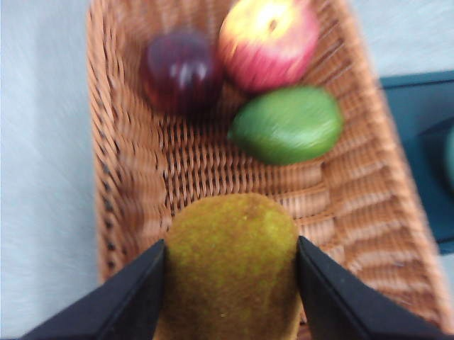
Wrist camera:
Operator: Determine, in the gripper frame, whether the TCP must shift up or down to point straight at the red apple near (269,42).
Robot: Up.
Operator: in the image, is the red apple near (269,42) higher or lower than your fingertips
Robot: Higher.
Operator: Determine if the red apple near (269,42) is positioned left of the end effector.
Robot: No.
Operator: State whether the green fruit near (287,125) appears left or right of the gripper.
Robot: Right.
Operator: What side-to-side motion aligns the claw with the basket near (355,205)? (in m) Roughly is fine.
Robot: Right 0.09 m.
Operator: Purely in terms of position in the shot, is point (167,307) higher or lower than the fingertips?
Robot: Lower.
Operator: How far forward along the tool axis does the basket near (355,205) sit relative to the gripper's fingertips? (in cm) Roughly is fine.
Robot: 11 cm.
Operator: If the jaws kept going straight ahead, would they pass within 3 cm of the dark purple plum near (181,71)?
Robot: No.
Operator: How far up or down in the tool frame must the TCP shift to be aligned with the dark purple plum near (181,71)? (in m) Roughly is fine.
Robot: Up 0.06 m.
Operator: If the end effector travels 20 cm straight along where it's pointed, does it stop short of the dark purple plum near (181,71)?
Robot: No.
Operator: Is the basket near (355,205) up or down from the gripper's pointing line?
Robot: Down.
